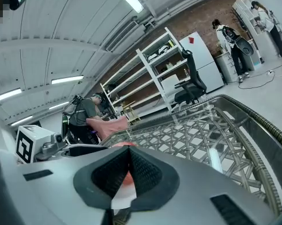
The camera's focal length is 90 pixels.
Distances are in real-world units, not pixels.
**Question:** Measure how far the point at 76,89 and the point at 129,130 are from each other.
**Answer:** 16.2 ft

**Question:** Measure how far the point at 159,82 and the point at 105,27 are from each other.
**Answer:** 7.1 ft

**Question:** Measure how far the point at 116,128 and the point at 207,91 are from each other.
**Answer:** 7.7 ft

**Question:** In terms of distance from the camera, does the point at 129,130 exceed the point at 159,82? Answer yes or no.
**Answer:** no

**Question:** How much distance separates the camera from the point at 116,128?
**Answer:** 4.9 ft

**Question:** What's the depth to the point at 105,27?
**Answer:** 5.2 ft

